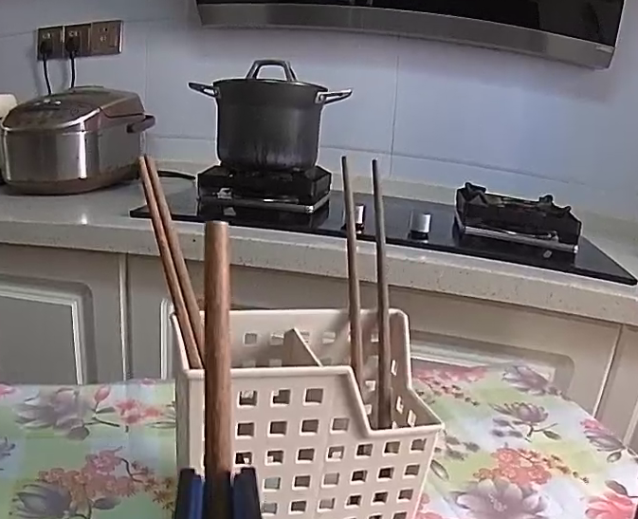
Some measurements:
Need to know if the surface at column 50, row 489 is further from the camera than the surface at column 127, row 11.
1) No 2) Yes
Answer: 1
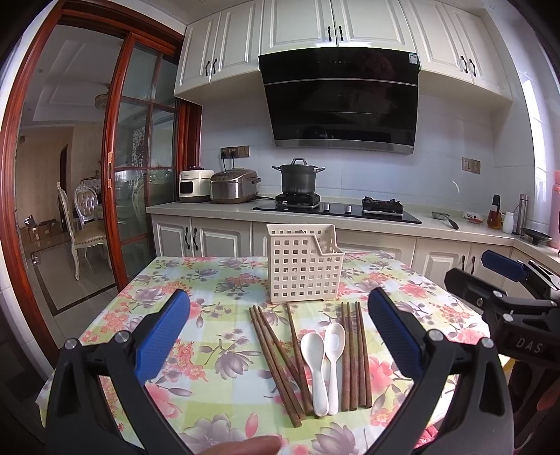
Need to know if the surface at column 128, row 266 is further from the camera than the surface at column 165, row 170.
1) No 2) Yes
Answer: 1
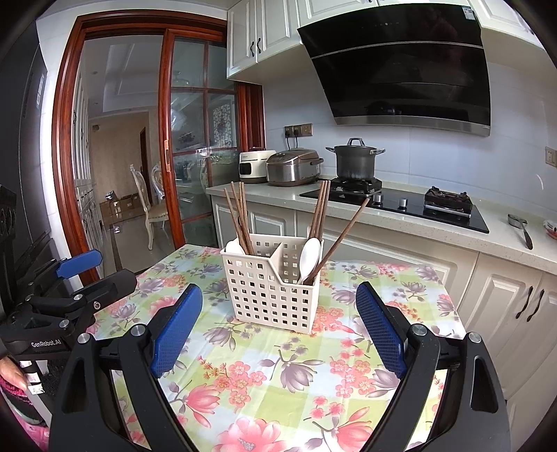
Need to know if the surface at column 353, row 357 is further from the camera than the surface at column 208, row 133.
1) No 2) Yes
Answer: 1
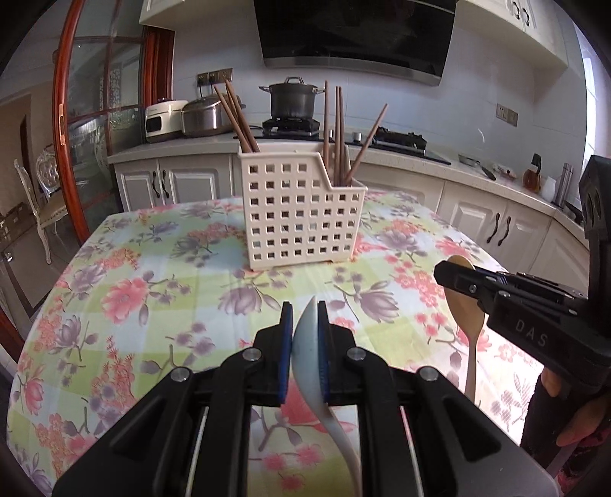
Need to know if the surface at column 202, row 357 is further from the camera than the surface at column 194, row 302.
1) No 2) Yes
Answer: 1
